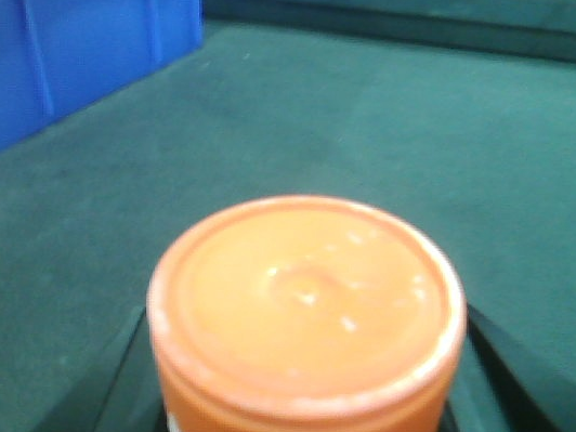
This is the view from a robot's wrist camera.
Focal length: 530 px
- the spot at pixel x=453, y=380 observed depth: 8.5 centimeters.
- distance camera to the spot at pixel x=75, y=4: 51.6 centimeters.
- the spot at pixel x=297, y=354 camera depth: 7.0 centimeters.
- closer: the spot at pixel x=384, y=21 or the spot at pixel x=272, y=182: The spot at pixel x=272, y=182.
- the spot at pixel x=450, y=155 camera distance: 50.4 centimeters.
- depth reading for the spot at pixel x=518, y=146: 52.2 centimeters.
- distance from the spot at pixel x=384, y=21 to the spot at pixel x=518, y=146: 37.1 centimeters.
